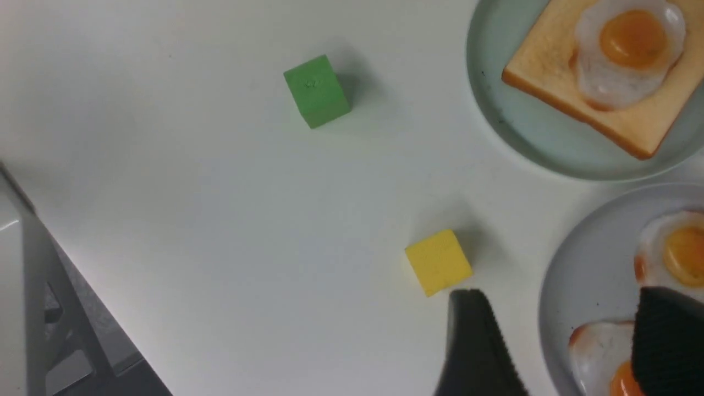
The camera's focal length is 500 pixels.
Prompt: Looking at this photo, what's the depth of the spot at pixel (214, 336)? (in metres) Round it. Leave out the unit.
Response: 0.38

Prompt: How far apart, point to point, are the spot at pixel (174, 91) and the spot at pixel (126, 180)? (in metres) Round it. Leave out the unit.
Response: 0.08

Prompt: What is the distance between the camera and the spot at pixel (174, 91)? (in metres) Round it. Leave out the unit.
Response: 0.41

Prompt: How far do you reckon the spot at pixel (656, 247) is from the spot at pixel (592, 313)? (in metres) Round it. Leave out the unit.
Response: 0.06

